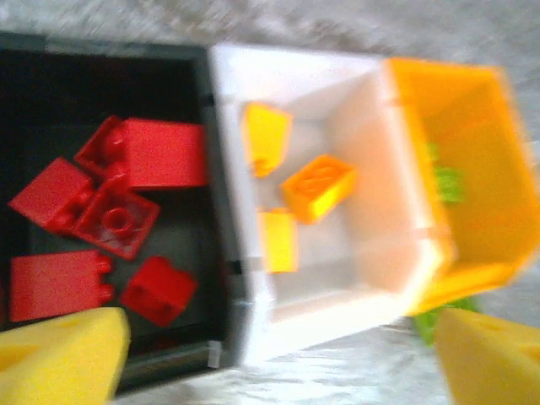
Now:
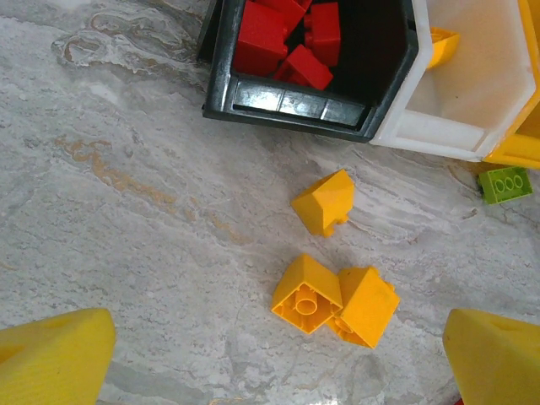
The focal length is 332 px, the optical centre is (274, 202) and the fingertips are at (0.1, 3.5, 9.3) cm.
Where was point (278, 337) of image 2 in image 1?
out of view
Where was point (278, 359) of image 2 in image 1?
out of view
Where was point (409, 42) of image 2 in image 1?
[232, 296]
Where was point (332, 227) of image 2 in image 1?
out of view
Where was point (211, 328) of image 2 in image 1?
out of view
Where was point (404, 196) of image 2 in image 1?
[312, 378]
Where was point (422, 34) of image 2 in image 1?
[254, 271]
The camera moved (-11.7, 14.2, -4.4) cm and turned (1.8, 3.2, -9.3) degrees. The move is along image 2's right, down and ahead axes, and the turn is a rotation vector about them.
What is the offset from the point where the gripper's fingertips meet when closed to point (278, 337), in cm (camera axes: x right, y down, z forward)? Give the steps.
In image 1: out of view, so can't triangulate
Depth ≈ 21.0 cm
Right of the camera = (x - centre x) × depth / focal length = (278 - 274) × 21.0 / 332 = 0.3 cm
Down from the camera = (y - centre y) × depth / focal length = (337 - 202) × 21.0 / 332 = 8.5 cm
From the fingertips = (right, down, depth) - fingertips = (0.3, 8.5, 21.0) - (0.1, 3.5, 9.3) = (0.2, 5.0, 11.7) cm
Between the fingers? no
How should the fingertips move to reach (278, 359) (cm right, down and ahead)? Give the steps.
In image 1: out of view, so can't triangulate
Depth ≈ 20.7 cm
Right of the camera = (x - centre x) × depth / focal length = (278 - 274) × 20.7 / 332 = 0.2 cm
Down from the camera = (y - centre y) × depth / focal length = (359 - 202) × 20.7 / 332 = 9.8 cm
From the fingertips = (right, down, depth) - fingertips = (0.2, 9.8, 20.7) - (0.1, 3.5, 9.3) = (0.1, 6.3, 11.4) cm
Between the fingers? no
